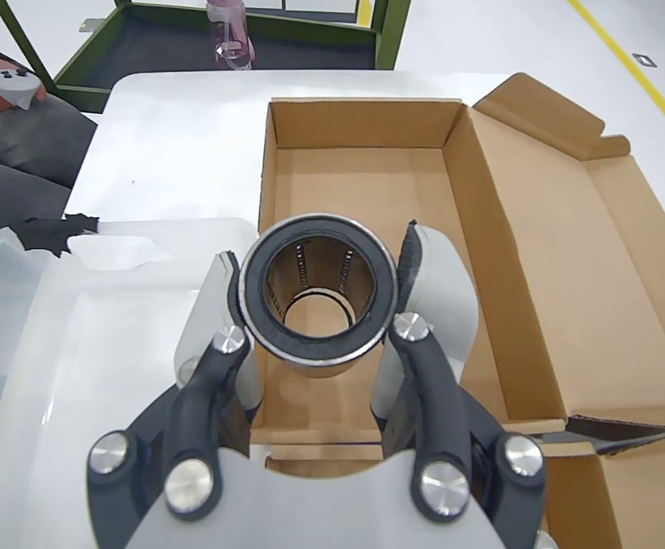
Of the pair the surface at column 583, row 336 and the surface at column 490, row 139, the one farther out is the surface at column 490, row 139.
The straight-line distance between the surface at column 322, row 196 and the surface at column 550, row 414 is 28cm.
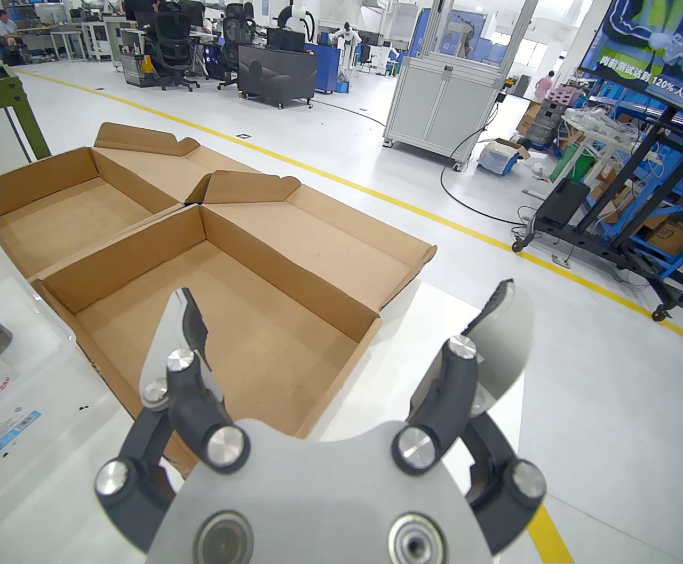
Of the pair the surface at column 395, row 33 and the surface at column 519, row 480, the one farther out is the surface at column 395, row 33.
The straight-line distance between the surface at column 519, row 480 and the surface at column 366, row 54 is 775cm.
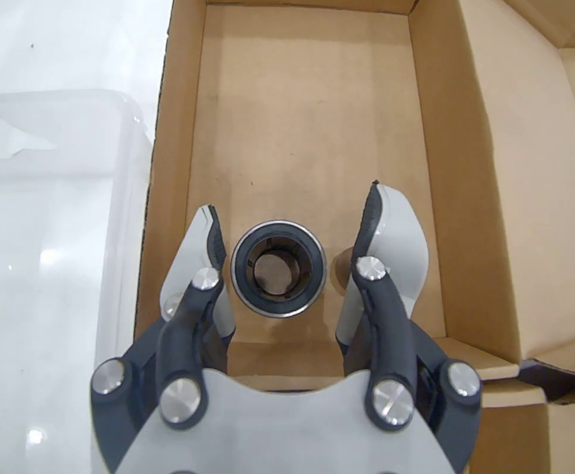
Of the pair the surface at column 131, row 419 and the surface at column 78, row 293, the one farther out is the surface at column 78, row 293.
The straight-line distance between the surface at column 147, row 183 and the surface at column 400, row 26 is 28cm.
